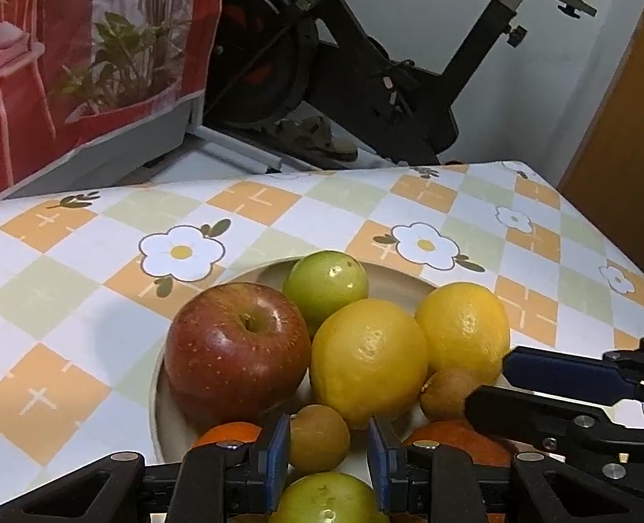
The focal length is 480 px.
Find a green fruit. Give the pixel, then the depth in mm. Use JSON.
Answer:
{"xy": [330, 512], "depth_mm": 152}

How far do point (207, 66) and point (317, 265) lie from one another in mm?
1076

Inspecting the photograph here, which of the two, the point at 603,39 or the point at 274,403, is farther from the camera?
the point at 603,39

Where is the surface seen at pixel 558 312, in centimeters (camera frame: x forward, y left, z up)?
(33.5, -18.2, -3.6)

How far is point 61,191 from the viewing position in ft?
2.904

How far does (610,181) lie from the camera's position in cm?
69.8

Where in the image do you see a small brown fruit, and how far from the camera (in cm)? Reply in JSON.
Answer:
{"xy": [320, 438], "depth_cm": 17.3}

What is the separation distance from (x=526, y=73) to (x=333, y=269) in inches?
47.50

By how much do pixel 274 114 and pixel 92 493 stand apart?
128.3 centimetres

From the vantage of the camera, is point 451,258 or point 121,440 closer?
point 121,440

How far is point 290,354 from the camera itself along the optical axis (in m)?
0.196

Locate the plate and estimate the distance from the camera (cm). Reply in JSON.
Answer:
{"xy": [160, 410], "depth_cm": 19.1}

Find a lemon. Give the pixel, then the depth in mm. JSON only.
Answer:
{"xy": [368, 362], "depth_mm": 198}

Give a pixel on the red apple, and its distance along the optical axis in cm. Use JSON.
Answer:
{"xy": [237, 349], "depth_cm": 18.4}

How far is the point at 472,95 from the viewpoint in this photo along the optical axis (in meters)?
1.280

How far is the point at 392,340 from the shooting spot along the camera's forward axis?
0.674 ft

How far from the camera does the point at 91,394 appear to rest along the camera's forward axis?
0.700 feet

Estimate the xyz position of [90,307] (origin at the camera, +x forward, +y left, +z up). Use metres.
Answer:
(0.254, 0.135, -0.024)

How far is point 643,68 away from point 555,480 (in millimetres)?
760

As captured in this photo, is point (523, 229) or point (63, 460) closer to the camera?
point (63, 460)

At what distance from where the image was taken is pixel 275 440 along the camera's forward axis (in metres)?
0.124

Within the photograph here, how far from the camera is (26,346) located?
22.4 centimetres
